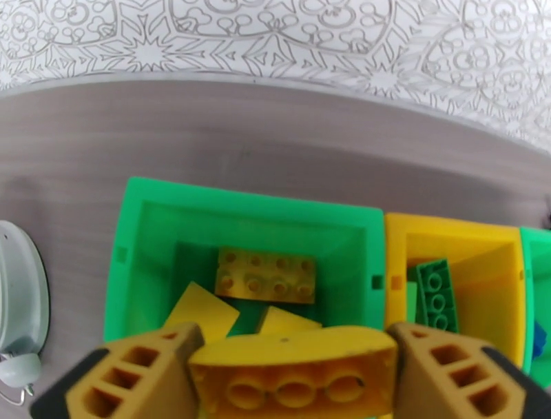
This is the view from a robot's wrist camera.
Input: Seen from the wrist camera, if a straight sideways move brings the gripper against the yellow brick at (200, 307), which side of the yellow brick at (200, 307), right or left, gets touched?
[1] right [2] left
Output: [1]
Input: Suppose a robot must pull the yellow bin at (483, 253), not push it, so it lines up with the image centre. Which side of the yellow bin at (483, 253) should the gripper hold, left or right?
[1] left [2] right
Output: [1]
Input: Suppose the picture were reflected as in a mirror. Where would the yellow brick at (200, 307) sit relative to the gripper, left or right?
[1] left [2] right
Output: [2]
